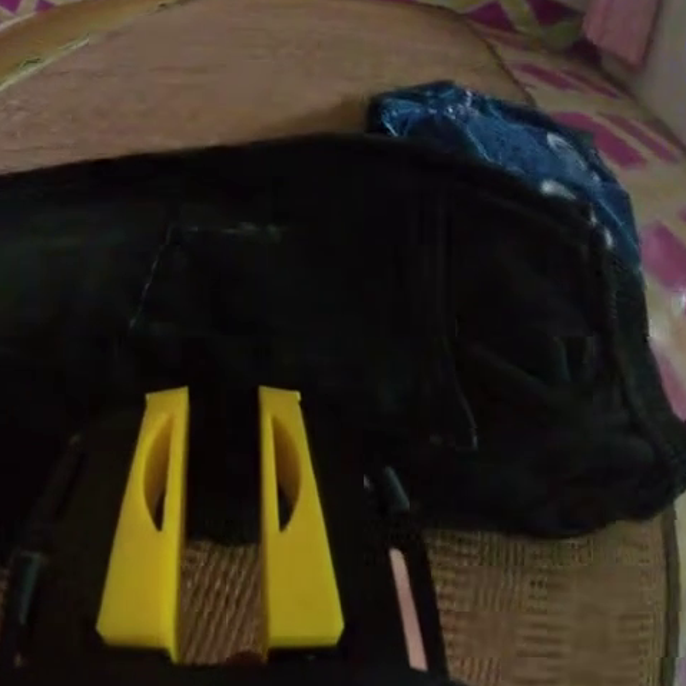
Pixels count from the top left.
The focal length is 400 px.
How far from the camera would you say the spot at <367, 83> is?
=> approx. 26.2 inches
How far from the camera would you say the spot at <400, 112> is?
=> approx. 16.7 inches
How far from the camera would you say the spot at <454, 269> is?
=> approx. 12.5 inches
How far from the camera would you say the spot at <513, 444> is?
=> approx. 9.4 inches
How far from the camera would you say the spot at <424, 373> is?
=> approx. 10.1 inches
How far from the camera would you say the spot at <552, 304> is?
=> approx. 12.3 inches
